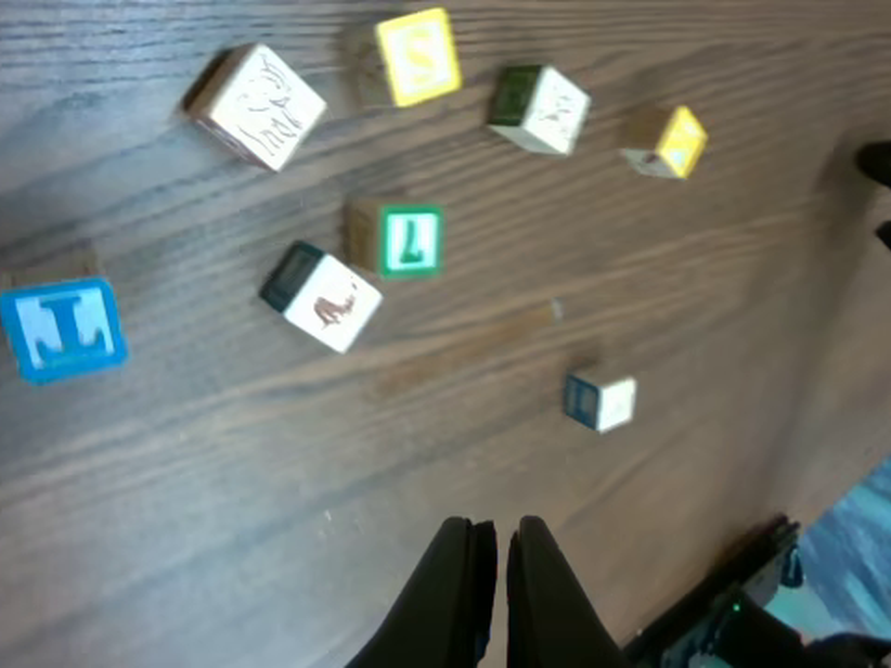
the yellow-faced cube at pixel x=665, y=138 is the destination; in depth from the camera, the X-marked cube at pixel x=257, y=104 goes farther
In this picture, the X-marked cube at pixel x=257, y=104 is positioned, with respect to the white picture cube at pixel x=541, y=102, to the left.
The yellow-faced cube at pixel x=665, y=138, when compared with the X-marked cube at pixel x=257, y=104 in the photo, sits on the right.
